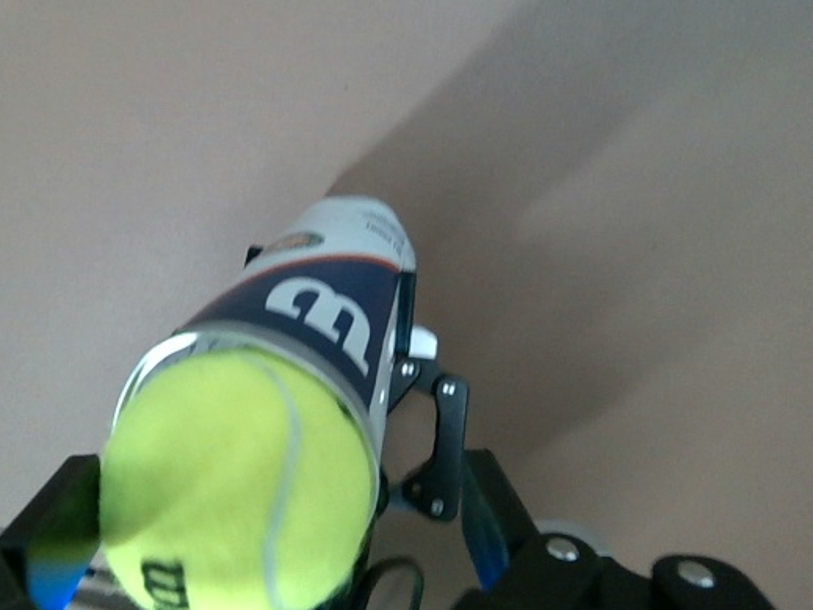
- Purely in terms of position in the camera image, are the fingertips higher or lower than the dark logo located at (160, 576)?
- Higher.
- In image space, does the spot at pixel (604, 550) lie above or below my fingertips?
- Below.
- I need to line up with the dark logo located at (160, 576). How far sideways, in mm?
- 23 mm to the left.
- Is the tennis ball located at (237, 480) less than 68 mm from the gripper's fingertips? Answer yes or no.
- Yes.
